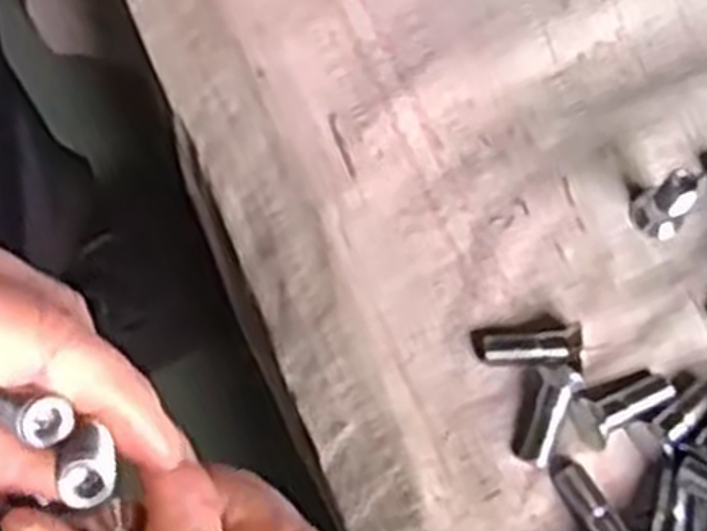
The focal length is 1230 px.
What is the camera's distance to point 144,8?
1.623ft

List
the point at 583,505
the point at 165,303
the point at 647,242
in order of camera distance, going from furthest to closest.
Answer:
the point at 165,303, the point at 647,242, the point at 583,505

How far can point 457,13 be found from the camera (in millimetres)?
491

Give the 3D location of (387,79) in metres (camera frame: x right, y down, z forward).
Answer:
(0.013, -0.072, 0.479)

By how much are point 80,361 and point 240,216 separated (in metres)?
0.23

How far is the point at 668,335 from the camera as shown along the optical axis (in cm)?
45.1

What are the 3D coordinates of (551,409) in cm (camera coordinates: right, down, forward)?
(6.9, 5.0, 43.0)

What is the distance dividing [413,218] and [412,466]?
0.309 feet

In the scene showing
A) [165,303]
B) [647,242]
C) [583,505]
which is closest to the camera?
[583,505]

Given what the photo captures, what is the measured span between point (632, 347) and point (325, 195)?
0.13m

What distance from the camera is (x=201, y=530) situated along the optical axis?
0.26m

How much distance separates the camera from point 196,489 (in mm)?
269

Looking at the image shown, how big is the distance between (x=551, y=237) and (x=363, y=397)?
9.4 centimetres

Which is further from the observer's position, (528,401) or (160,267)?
(160,267)

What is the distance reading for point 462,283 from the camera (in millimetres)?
456

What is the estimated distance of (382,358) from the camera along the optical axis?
437mm

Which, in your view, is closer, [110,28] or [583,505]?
[583,505]

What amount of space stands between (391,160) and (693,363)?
0.14 m

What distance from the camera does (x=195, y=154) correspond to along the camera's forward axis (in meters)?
0.50

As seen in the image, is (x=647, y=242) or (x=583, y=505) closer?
(x=583, y=505)

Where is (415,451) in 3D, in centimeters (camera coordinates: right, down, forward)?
(2.2, 6.6, 43.2)

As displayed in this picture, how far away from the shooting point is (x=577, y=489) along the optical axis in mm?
427

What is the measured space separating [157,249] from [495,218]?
280 millimetres
